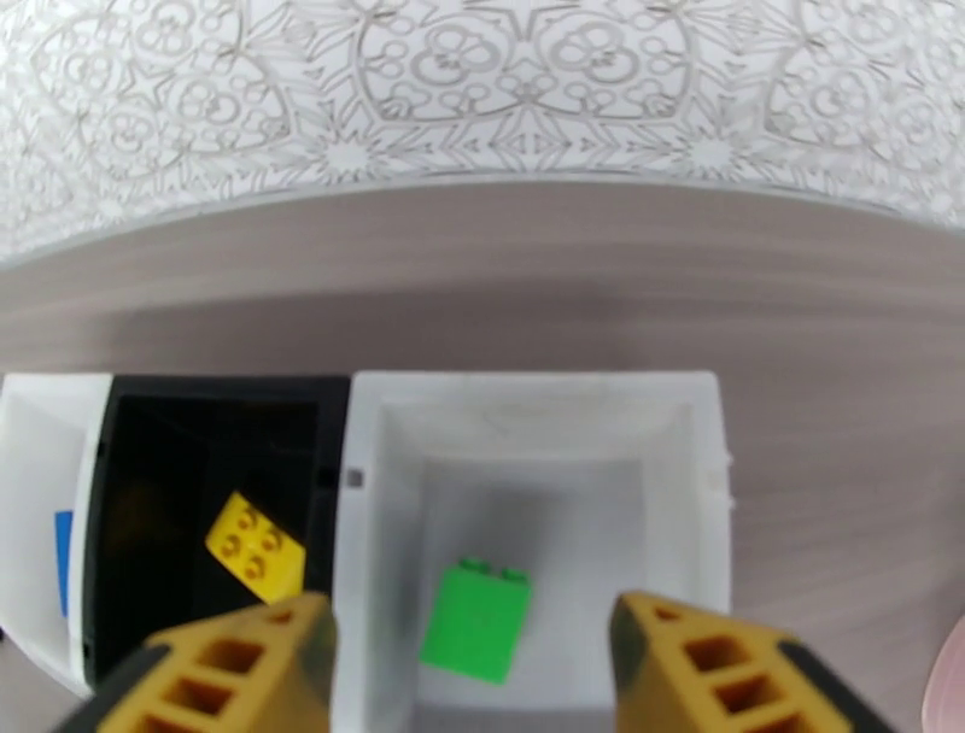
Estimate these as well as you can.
If a sheet slid horizontally across the camera's lens and covered the green lego at (475,628) before the yellow lego at (256,546), which side did it come in from, right or left? Answer: right
If the camera image were mistakenly flipped horizontally, would the yellow lego at (256,546) appear to the left or right of the gripper? Answer: right
